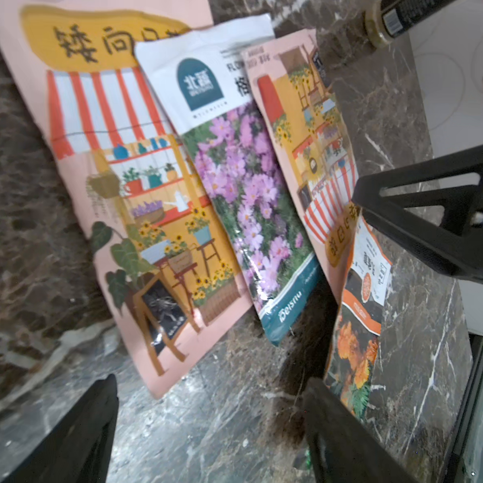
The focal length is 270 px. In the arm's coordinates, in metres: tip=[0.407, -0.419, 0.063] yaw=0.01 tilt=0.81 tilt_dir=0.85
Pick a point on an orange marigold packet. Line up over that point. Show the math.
Orange marigold packet: pixel (360, 326)
Spot straight below the gripper: (168, 369)
Offset right in the image ~ 0.174 m
Offset up in the image ~ -0.003 m
Image right, in the arm's axes = (cos(yaw), sin(yaw)) = (cos(0.01), sin(0.01)) = (1.000, 0.010)
Image up, in the arm's axes = (-sin(yaw), cos(yaw)) = (-0.010, 1.000)
Move = offset right * image right + offset up * image up = 0.174 * (1.000, 0.010) + (-0.003) * (-0.010, 1.000) = (0.174, -0.001) m
Goal = tip + move = (0.407, -0.419) + (0.174, -0.001) = (0.581, -0.420) m
Distance to move = sqrt(0.174**2 + (-0.001)**2) = 0.174 m
Already lined up (within 0.02 m)? 0.174 >= 0.02, so no
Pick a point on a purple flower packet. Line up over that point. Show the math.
Purple flower packet: pixel (242, 200)
Spot straight below the gripper: (168, 369)
Offset right in the image ~ 0.049 m
Offset up in the image ~ 0.079 m
Image right, in the arm's axes = (cos(yaw), sin(yaw)) = (cos(0.01), sin(0.01)) = (1.000, 0.010)
Image up, in the arm's axes = (-sin(yaw), cos(yaw)) = (-0.010, 1.000)
Move = offset right * image right + offset up * image up = 0.049 * (1.000, 0.010) + 0.079 * (-0.010, 1.000) = (0.048, 0.079) m
Goal = tip + move = (0.407, -0.419) + (0.048, 0.079) = (0.455, -0.340) m
Distance to move = sqrt(0.048**2 + 0.079**2) = 0.092 m
Already lined up (within 0.02 m)? 0.092 >= 0.02, so no
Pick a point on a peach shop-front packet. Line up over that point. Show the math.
Peach shop-front packet: pixel (125, 209)
Spot straight below the gripper: (168, 369)
Offset right in the image ~ -0.019 m
Offset up in the image ~ 0.065 m
Image right, in the arm's axes = (cos(yaw), sin(yaw)) = (cos(0.01), sin(0.01)) = (1.000, 0.010)
Image up, in the arm's axes = (-sin(yaw), cos(yaw)) = (-0.010, 1.000)
Move = offset right * image right + offset up * image up = -0.019 * (1.000, 0.010) + 0.065 * (-0.010, 1.000) = (-0.020, 0.065) m
Goal = tip + move = (0.407, -0.419) + (-0.020, 0.065) = (0.387, -0.354) m
Distance to move = sqrt((-0.020)**2 + 0.065**2) = 0.068 m
Already lined up (within 0.02 m)? 0.068 >= 0.02, so no
